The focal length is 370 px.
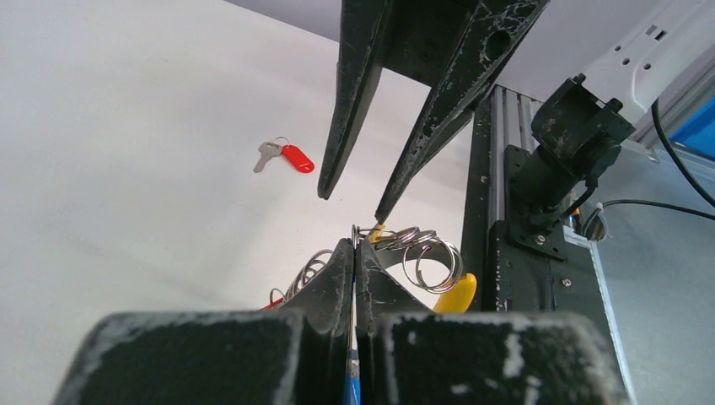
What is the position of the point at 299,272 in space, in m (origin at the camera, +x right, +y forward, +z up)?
(-0.051, 0.306, -0.057)

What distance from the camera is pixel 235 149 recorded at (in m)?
0.410

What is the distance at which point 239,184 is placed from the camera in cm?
37.7

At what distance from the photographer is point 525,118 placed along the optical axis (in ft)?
2.084

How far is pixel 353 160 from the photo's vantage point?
1.473 ft

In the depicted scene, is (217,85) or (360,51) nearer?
(360,51)

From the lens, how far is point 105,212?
317mm

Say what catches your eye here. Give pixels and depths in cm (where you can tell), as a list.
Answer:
- grey metal keyring (423, 251)
- loose red-headed key (288, 157): 41.7 cm

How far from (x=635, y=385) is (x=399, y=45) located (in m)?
0.367

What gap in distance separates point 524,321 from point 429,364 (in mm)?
10

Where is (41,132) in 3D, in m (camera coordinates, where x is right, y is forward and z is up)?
(-0.319, 0.359, 0.072)

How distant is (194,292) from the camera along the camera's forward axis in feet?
0.944

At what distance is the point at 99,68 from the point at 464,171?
48.5 cm

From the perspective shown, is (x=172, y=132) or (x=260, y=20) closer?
(x=172, y=132)

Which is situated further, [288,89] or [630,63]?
[288,89]

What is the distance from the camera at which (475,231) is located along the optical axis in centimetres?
43.0

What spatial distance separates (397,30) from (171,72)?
0.428 meters

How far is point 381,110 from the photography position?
1.784 ft
